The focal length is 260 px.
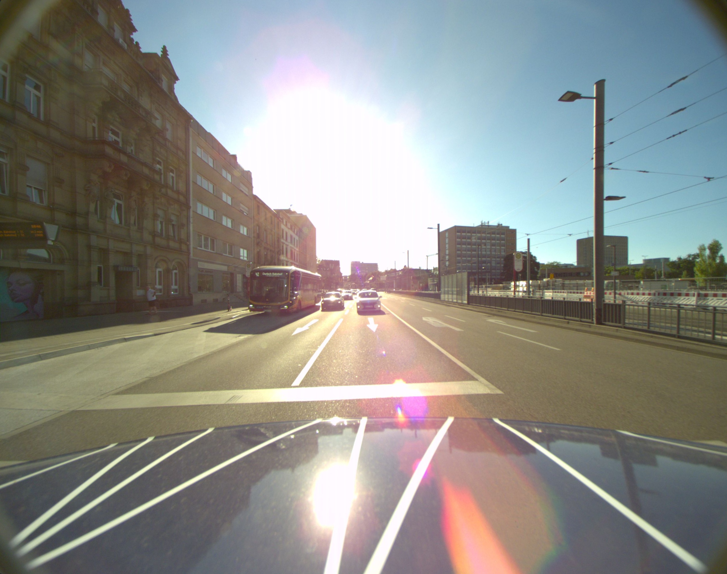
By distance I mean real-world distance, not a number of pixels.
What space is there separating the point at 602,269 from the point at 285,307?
15.0 m

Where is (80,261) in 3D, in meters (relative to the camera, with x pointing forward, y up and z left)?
(14.04, 1.55, 15.66)

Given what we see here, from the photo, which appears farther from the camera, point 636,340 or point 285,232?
point 285,232

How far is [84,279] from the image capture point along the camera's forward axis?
14245mm

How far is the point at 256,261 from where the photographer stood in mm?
37493

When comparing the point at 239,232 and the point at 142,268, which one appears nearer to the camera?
the point at 142,268

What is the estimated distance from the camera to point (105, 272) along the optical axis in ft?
50.9

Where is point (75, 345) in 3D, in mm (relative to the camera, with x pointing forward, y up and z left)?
(7545, -1661, 8571)

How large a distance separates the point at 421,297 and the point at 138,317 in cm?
3095

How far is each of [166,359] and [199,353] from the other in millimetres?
724

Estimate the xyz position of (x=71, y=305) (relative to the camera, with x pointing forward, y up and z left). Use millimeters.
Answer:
(13602, -826, 15662)

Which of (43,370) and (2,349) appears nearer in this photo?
(43,370)

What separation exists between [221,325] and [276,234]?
1474 inches

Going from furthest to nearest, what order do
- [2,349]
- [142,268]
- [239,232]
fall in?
[239,232]
[142,268]
[2,349]

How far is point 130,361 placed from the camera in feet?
20.4

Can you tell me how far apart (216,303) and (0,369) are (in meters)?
23.3

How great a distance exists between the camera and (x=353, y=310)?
20.1 meters

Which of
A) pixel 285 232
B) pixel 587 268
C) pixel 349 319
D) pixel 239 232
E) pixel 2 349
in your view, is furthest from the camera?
pixel 587 268

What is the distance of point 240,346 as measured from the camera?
321 inches

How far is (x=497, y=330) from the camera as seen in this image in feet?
36.8

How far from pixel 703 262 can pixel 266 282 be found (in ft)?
190

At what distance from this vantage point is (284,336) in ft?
32.1

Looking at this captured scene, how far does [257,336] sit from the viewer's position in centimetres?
993
